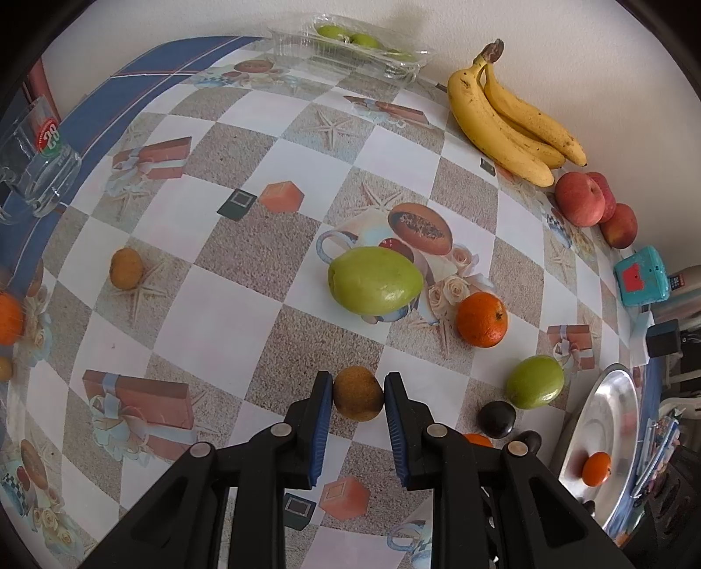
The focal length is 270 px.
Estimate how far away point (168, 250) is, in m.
0.146
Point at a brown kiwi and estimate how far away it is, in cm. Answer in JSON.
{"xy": [357, 393], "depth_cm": 11.6}
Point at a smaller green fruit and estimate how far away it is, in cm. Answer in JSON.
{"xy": [535, 381], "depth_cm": 14.7}
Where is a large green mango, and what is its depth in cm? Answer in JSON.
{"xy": [376, 280], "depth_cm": 13.6}
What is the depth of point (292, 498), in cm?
12.6
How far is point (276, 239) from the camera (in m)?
0.165
